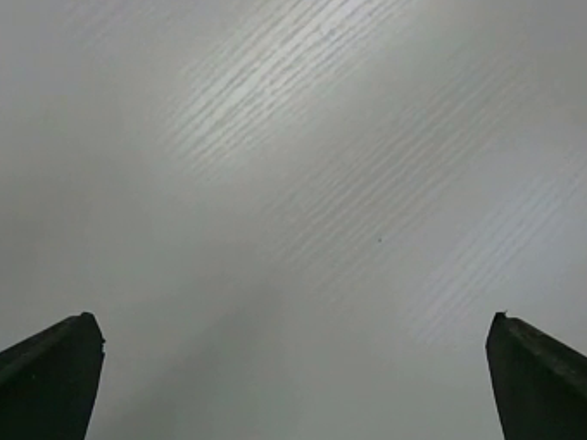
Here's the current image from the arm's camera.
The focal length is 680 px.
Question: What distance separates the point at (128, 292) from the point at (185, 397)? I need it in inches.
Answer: 2 inches

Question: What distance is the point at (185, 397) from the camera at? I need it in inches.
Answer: 12 inches

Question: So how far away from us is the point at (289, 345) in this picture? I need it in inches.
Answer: 12 inches

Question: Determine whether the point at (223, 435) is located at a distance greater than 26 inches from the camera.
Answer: nope

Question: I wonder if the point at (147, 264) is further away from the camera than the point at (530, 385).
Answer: yep

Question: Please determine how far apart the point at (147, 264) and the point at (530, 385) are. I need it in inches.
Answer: 8 inches

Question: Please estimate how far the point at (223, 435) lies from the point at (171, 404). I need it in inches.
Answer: 1 inch

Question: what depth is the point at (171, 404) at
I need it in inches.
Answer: 12 inches

